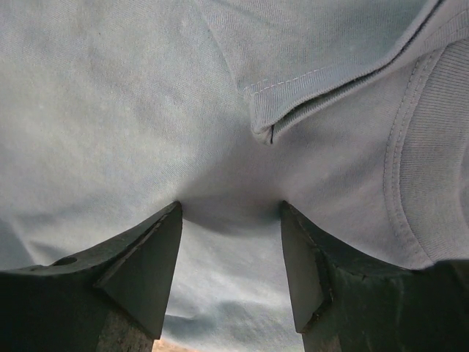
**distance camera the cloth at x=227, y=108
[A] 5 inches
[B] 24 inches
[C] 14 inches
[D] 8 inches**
[A]

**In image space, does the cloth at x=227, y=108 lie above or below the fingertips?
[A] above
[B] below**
[A]

